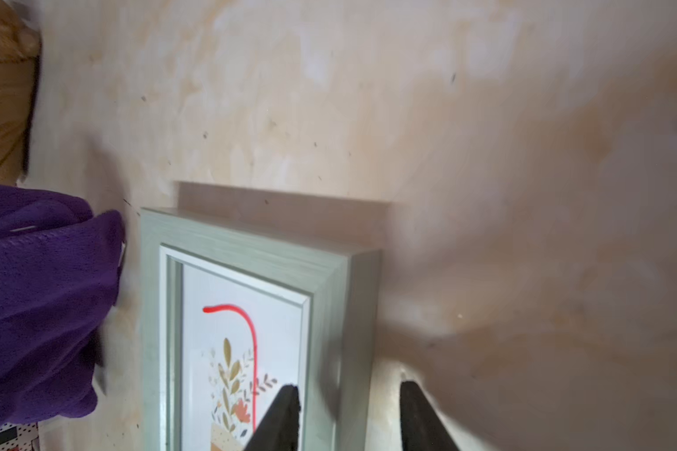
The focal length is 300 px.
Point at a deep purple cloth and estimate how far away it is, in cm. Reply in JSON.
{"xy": [16, 293], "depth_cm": 18.7}
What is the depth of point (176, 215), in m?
0.15
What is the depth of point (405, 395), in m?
0.08
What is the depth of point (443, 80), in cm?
9.4
